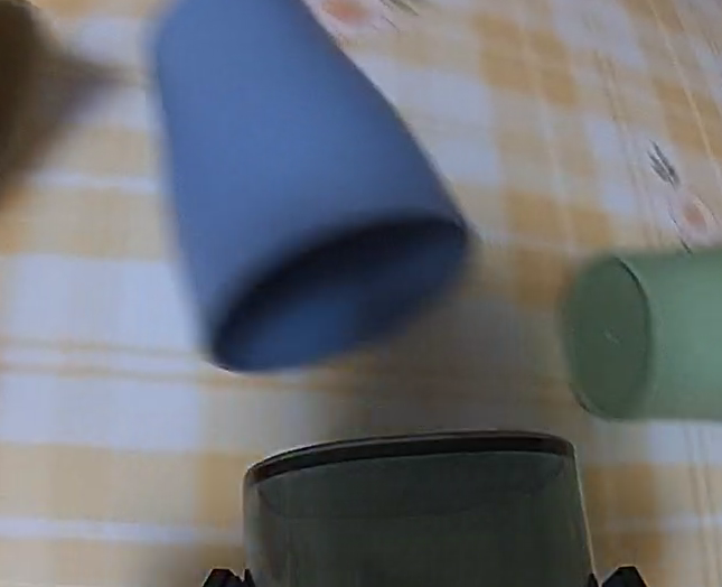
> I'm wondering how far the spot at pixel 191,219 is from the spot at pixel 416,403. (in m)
0.089 m.
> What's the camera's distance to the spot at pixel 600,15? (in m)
0.338 m.
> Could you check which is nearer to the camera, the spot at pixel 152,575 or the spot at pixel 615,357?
The spot at pixel 152,575.
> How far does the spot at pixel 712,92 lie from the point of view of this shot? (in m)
0.346 m.
